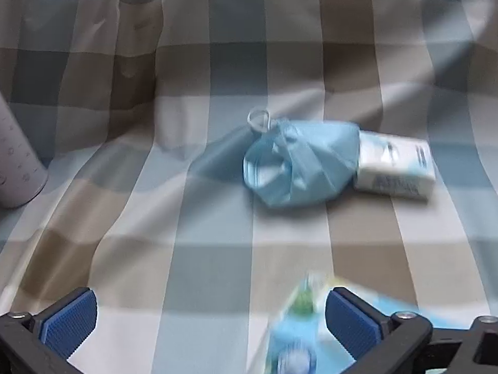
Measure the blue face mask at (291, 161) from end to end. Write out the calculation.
Actual size ≈ 9.9 cm
Edge pixels: (244, 156), (356, 168)
Apparent size = √((356 - 244)² + (168 - 156)²) = 113 px
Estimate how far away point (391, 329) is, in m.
0.091
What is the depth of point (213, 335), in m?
0.246
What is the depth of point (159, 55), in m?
0.392
